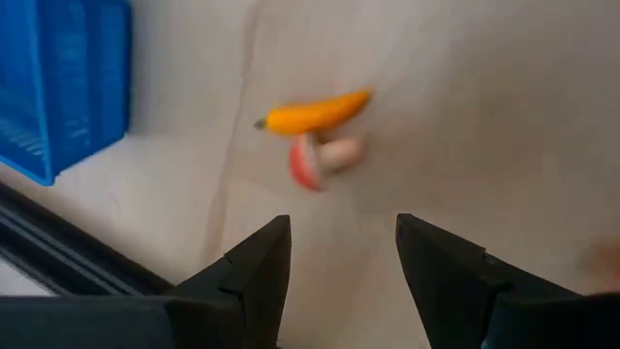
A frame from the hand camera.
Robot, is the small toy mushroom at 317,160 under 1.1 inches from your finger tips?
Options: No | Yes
No
